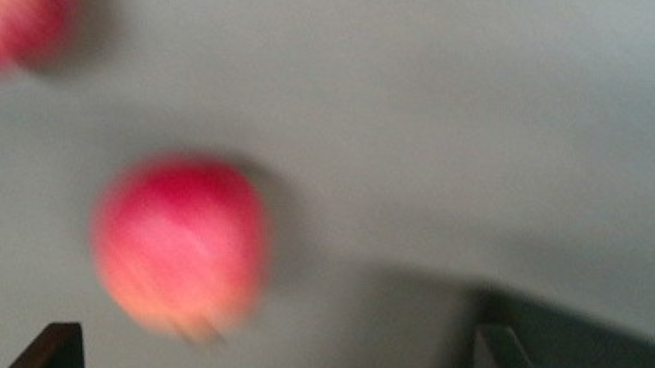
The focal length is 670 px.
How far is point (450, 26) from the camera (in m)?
0.33
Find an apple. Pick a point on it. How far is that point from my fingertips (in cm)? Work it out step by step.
Where the fingertips would meet: pixel (279, 360), depth: about 16.4 cm
Apple: pixel (180, 243), depth: about 27.9 cm
Ahead = object depth - fingertip depth = 27.9 - 16.4 = 11.5 cm
Right of the fingertips: about -4.8 cm
Down from the fingertips: about -0.6 cm
Straight-line distance = sqrt(ahead^2 + right^2 + down^2) = sqrt(11.5^2 + (-4.8)^2 + (-0.6)^2) = 12.5 cm
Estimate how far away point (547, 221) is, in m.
0.34
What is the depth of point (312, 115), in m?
0.34
